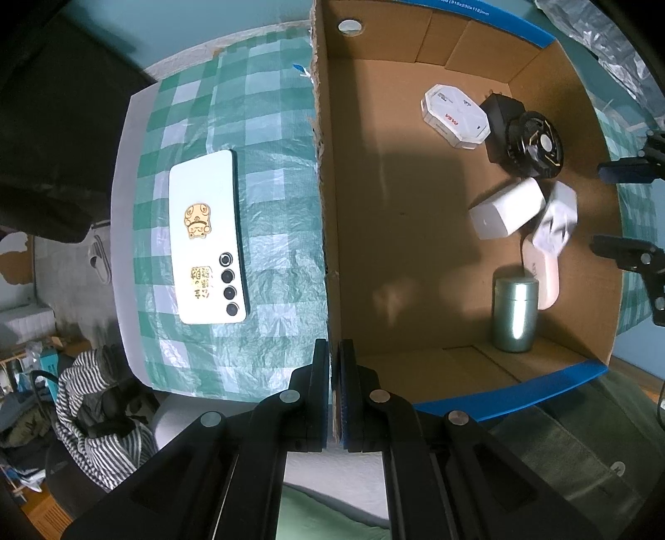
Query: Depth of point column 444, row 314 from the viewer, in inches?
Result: 8.3 in
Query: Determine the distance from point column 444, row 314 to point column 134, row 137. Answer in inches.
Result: 15.7 in
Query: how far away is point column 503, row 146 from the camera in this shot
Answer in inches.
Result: 6.3 in
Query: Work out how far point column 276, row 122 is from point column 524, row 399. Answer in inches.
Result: 11.5 in
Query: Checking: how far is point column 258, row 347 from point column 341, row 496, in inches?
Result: 23.5 in
